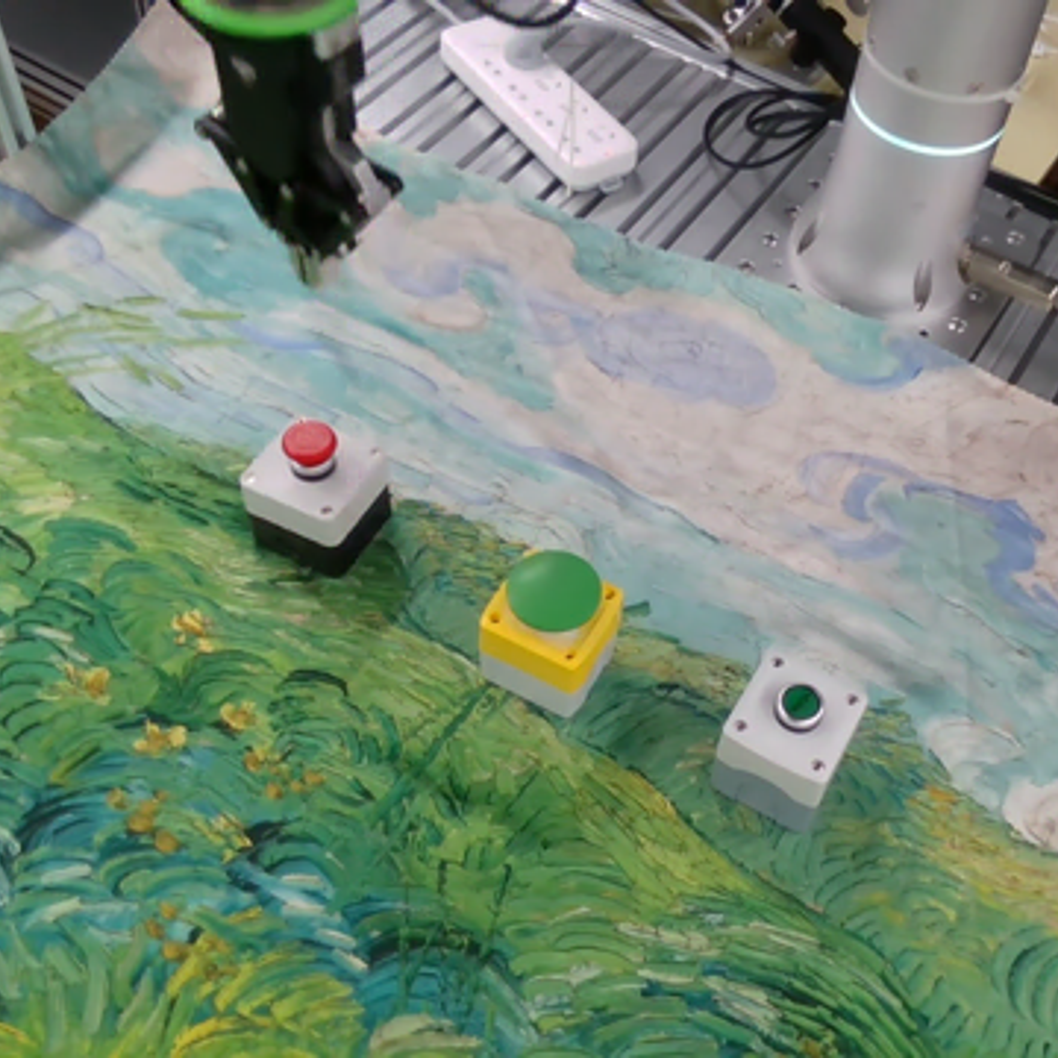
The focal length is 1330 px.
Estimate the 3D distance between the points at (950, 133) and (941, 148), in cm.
1.4
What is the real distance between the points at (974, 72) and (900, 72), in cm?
5.4
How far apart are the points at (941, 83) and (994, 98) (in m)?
0.047
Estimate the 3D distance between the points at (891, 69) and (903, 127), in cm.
4.6
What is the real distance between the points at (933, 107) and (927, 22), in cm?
6.5
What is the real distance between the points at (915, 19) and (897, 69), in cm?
4.1
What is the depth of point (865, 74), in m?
1.019
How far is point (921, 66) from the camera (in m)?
0.968
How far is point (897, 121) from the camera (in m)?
1.010
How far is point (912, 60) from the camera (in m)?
0.969
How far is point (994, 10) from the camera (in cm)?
92.4
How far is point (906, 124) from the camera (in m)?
1.008
